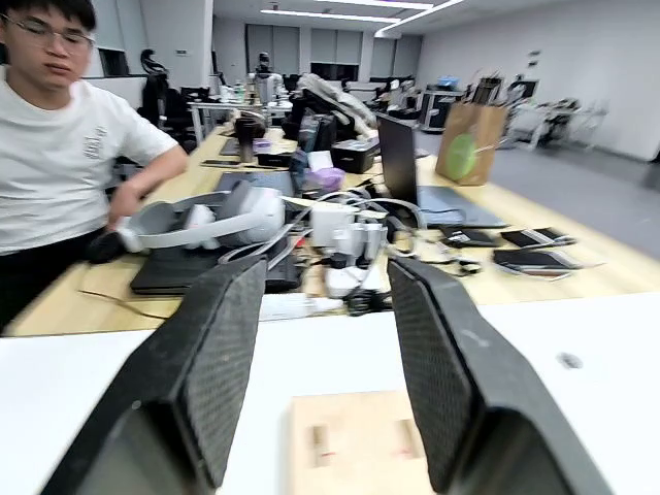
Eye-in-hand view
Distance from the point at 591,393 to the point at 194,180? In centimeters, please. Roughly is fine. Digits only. 109
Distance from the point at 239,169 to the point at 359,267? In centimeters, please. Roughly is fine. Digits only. 81
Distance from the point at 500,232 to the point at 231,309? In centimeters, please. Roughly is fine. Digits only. 83
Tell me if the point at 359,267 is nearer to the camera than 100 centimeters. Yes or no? Yes
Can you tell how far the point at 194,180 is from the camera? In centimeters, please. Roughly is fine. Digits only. 104
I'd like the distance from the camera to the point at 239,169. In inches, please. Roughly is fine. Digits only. 47
